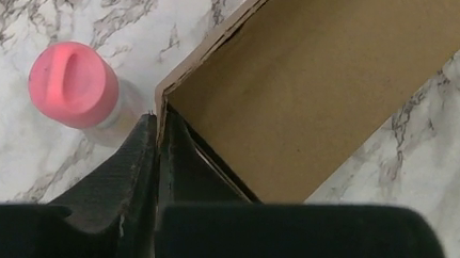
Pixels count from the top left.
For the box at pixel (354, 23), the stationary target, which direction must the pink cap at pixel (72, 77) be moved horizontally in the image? right
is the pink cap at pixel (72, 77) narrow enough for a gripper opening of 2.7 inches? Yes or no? yes
